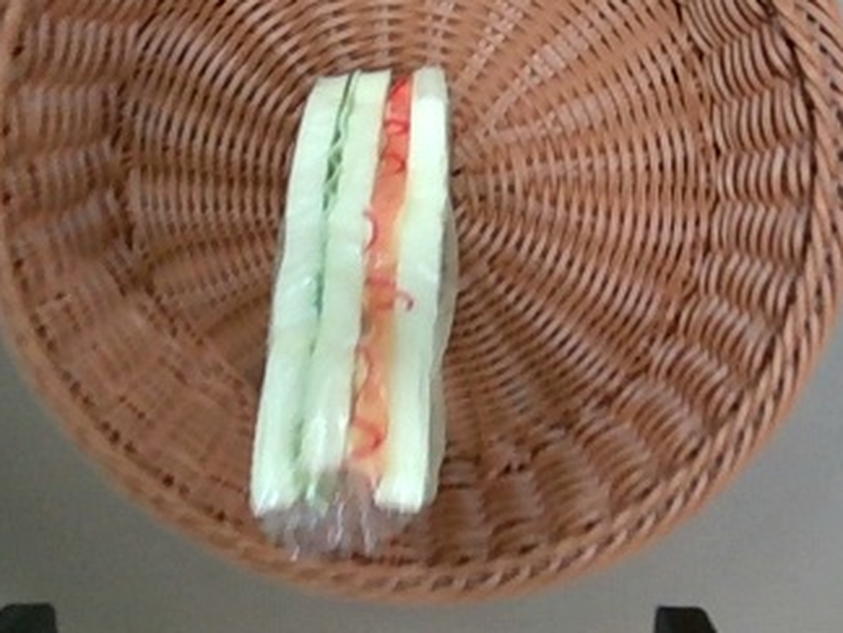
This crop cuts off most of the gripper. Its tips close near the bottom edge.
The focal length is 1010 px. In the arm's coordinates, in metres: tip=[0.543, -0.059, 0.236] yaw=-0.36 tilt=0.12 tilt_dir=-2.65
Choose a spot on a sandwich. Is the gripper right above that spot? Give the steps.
Sandwich: pixel (357, 313)
Spot straight below the gripper: (431, 361)
Offset right in the image ≈ -0.022 m
Offset up in the image ≈ 0.012 m
Image right, in the arm's axes = (cos(yaw), sin(yaw)) = (cos(-0.36), sin(-0.36)) = (0.936, -0.352)
Image up, in the arm's axes = (-sin(yaw), cos(yaw)) = (0.352, 0.936)
Move = offset right · image right + offset up · image up = -0.022 · (0.936, -0.352) + 0.012 · (0.352, 0.936) = (-0.016, 0.019) m
Goal = tip + move = (0.543, -0.059) + (-0.016, 0.019) = (0.527, -0.040) m
Length of the move = √((-0.016)² + 0.019²) = 0.025 m
Lined up (within 0.02 m)? 0.025 ≥ 0.02, so no
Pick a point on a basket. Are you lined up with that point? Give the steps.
Basket: pixel (695, 53)
Spot straight below the gripper: (431, 361)
Offset right in the image ≈ 0.086 m
Offset up in the image ≈ 0.085 m
Image right, in the arm's axes = (cos(yaw), sin(yaw)) = (cos(-0.36), sin(-0.36)) = (0.936, -0.352)
Image up, in the arm's axes = (-sin(yaw), cos(yaw)) = (0.352, 0.936)
Move = offset right · image right + offset up · image up = 0.086 · (0.936, -0.352) + 0.085 · (0.352, 0.936) = (0.110, 0.049) m
Goal = tip + move = (0.543, -0.059) + (0.110, 0.049) = (0.653, -0.010) m
Length of the move = √(0.110² + 0.049²) = 0.120 m
Lined up (within 0.02 m)? 0.120 ≥ 0.02, so no
